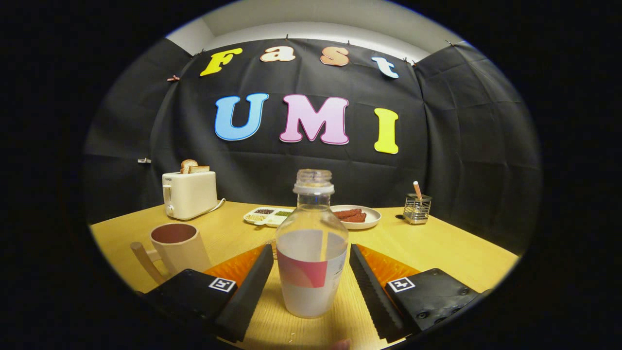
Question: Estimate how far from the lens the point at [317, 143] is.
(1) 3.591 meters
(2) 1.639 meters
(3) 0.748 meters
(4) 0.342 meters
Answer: (3) 0.748 meters

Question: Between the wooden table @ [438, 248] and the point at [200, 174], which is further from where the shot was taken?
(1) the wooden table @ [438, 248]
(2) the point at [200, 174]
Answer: (2) the point at [200, 174]

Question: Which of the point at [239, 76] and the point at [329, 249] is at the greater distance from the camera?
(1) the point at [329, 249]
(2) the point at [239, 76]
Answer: (2) the point at [239, 76]

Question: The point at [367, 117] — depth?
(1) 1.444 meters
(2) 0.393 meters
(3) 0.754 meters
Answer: (3) 0.754 meters

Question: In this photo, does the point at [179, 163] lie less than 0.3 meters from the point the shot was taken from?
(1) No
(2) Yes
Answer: (1) No

